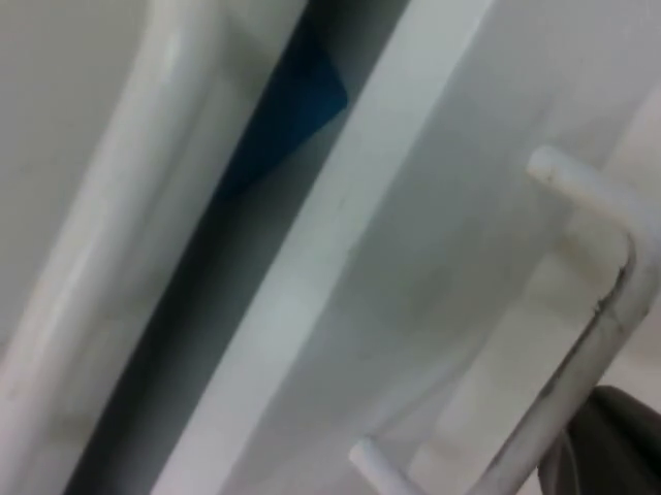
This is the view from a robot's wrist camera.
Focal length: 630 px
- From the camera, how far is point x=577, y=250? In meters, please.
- approx. 0.165 meters
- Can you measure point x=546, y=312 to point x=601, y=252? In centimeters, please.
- approx. 2.1 centimeters
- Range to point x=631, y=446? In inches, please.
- approx. 3.7 inches
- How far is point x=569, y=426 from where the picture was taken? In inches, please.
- approx. 3.9 inches
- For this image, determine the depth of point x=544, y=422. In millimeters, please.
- approx. 94 millimeters
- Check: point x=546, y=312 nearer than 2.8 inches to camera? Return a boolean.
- false
